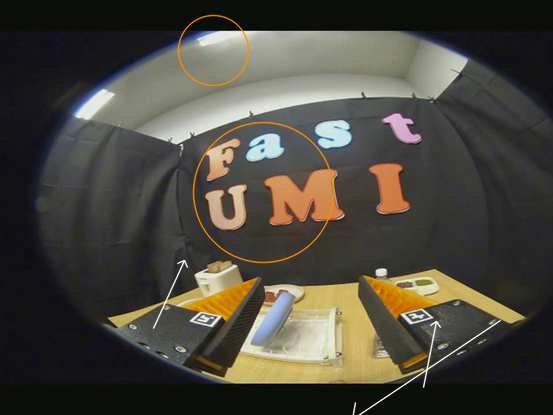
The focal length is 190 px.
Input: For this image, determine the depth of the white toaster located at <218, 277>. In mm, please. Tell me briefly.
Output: Estimated at 636 mm.
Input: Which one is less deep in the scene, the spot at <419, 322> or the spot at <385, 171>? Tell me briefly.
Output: That's the spot at <419, 322>.
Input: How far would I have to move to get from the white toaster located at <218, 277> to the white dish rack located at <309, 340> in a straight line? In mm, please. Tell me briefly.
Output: Looks like 412 mm.
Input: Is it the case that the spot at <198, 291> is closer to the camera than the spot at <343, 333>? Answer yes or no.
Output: no
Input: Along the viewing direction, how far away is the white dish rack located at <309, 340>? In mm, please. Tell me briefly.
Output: Depth: 360 mm.
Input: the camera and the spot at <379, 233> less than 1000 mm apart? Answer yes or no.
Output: yes
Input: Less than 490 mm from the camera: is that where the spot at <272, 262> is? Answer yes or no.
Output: no
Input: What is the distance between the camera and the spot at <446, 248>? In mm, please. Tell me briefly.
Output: The camera is 587 mm from the spot at <446, 248>.
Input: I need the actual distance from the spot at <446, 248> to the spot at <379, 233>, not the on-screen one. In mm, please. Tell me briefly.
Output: Estimated: 371 mm.
